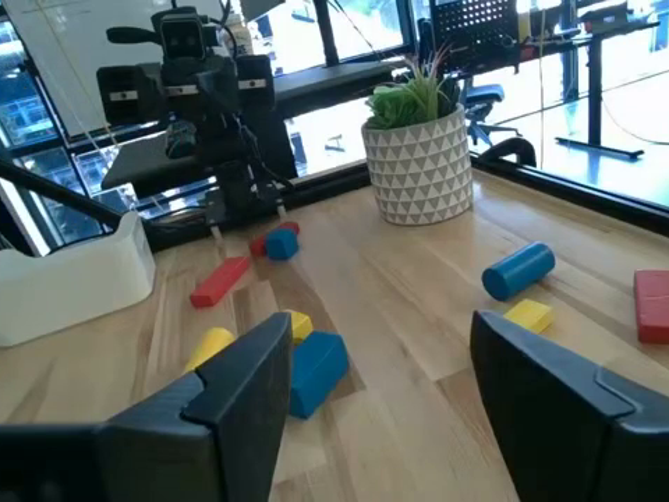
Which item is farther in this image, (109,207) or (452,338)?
(109,207)

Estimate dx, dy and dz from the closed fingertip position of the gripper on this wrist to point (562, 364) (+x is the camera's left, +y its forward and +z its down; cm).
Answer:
(-2.6, -3.4, 0.0)

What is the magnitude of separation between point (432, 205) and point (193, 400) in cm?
51.9

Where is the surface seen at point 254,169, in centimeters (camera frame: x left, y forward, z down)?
(12.8, 72.7, -13.1)

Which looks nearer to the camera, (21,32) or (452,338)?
(452,338)

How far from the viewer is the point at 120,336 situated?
49.3cm

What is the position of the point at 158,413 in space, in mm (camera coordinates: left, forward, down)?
(24, 61, 22)

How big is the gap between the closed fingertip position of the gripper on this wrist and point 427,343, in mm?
273

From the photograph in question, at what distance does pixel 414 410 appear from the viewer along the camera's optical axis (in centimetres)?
30.8

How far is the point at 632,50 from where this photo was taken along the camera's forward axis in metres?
3.161

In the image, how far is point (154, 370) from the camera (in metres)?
0.420

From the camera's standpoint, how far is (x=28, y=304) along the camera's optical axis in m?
0.517

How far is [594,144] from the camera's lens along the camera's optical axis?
2.683 meters

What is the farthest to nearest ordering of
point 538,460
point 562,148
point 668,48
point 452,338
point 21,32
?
point 668,48 > point 562,148 > point 21,32 > point 452,338 > point 538,460

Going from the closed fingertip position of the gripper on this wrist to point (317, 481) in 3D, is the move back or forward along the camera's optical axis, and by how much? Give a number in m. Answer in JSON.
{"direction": "forward", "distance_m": 0.165}

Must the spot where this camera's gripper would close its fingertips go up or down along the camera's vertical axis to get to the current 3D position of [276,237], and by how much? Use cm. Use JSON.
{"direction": "up", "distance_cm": 3.6}

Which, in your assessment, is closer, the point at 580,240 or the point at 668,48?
the point at 580,240

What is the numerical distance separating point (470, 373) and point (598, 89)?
2.873 metres

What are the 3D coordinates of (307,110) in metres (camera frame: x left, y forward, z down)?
(0.067, 1.128, -0.349)

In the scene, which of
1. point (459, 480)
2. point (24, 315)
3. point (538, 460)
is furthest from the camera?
point (24, 315)

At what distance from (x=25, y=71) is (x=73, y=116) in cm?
38.0

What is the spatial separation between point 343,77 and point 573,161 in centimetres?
204.6

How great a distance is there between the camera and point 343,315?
0.432 m

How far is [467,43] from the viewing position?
7.291 feet

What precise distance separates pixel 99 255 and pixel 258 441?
0.526 metres

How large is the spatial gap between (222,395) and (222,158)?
2.103 ft

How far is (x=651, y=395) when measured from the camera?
0.065 metres
